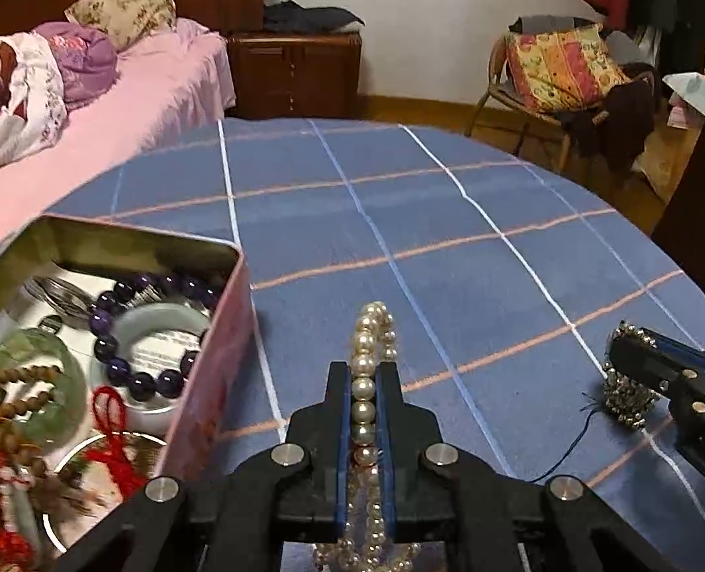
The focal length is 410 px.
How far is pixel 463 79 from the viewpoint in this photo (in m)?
1.918

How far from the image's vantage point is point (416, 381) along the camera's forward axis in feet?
0.656

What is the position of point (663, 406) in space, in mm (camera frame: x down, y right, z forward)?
(75, 188, 186)

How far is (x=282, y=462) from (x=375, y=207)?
0.241 meters

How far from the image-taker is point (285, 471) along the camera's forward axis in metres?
0.075

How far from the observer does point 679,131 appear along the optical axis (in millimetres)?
1450

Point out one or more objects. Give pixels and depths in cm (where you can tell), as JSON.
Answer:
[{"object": "pearl strand", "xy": [368, 342]}, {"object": "metal bead strand", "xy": [625, 396]}, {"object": "dark thread", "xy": [572, 441]}, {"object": "blue plaid cloth", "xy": [420, 223], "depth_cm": 28.8}]

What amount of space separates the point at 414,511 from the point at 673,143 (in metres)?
2.315

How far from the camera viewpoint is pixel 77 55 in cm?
77.6

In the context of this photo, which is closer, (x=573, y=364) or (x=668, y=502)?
(x=668, y=502)

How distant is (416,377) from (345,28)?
169.5cm

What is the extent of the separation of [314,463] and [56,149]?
0.897m

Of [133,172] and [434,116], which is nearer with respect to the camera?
[133,172]

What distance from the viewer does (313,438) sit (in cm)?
8.8

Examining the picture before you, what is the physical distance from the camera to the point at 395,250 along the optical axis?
0.267m

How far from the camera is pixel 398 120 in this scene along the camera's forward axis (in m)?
1.922

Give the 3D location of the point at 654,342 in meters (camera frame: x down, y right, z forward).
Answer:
(0.029, 0.145, 0.155)

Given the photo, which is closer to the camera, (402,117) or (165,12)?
(165,12)
